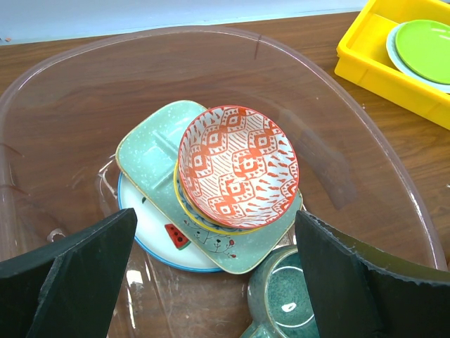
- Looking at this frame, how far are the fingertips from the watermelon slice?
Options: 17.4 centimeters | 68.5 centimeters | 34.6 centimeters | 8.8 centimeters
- 17.4 centimeters
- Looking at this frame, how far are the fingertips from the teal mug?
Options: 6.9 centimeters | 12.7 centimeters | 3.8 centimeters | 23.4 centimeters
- 23.4 centimeters
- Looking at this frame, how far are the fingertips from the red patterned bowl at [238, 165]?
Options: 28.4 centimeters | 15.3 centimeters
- 15.3 centimeters
